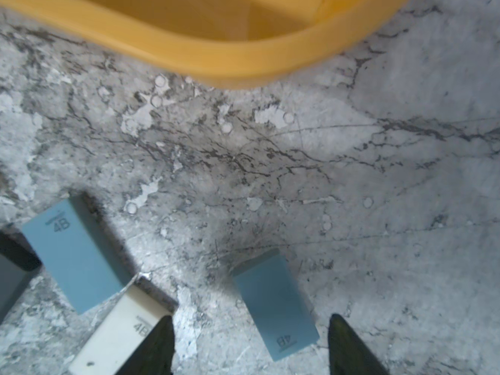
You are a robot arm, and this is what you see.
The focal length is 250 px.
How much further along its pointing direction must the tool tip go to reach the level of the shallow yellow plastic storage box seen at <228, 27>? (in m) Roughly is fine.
Around 0.06 metres
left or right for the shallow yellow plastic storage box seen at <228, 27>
Left
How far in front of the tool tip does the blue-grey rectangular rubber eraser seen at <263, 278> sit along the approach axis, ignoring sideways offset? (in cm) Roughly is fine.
Around 2 centimetres
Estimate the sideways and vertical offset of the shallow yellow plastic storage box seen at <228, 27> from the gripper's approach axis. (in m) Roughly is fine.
Left: 0.01 metres; up: 0.10 metres
